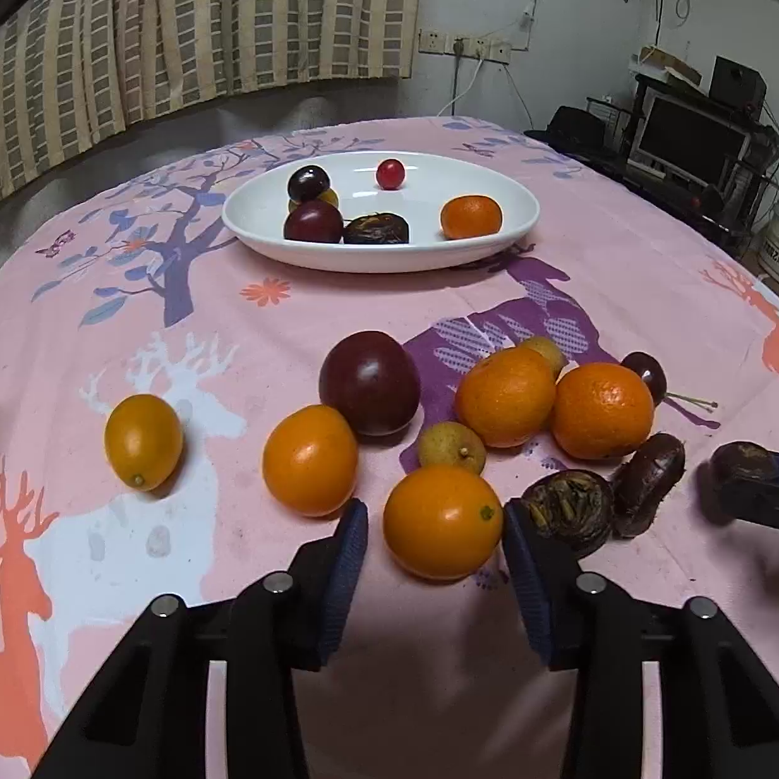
the plum at 371,382 z-depth: 14.0 centimeters
the orange kumquat at 442,523 breadth: 3.6 centimeters
camera-to-orange kumquat at 442,523 distance: 10.5 centimeters
closer to viewer the chestnut at 742,463 vs the white oval plate at 502,242: the chestnut
